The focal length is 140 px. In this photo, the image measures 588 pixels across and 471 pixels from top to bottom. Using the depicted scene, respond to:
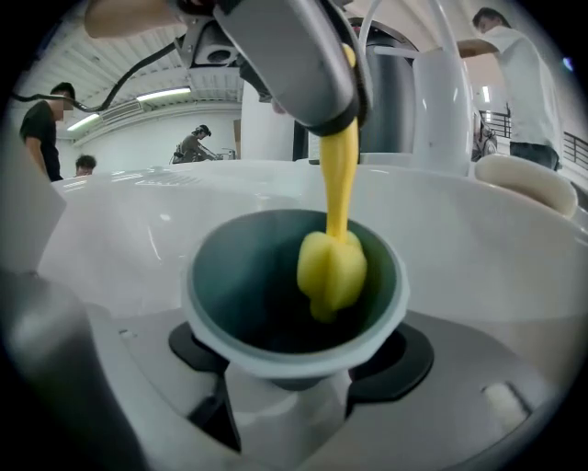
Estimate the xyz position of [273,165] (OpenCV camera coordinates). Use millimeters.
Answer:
(-76, -213, 423)

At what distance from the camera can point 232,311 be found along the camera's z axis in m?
0.067

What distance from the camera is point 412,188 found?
90 mm

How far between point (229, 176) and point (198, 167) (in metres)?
0.104

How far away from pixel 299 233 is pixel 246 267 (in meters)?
0.037

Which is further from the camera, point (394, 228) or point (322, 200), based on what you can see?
point (322, 200)

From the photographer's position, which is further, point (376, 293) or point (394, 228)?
point (394, 228)

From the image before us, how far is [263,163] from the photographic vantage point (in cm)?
42.0

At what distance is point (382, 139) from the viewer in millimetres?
280

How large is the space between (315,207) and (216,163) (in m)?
0.368

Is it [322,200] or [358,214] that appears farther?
[322,200]

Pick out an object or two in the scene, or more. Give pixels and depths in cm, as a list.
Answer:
- yellow brush [332, 269]: 6.3 cm
- grey-green cup [247, 285]: 7.7 cm

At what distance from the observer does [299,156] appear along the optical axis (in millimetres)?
622

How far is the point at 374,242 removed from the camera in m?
0.061

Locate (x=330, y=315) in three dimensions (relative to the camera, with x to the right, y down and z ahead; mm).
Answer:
(24, 60, 87)

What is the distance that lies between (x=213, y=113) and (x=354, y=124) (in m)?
4.439

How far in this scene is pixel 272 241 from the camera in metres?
0.082

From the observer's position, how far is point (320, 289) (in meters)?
0.079
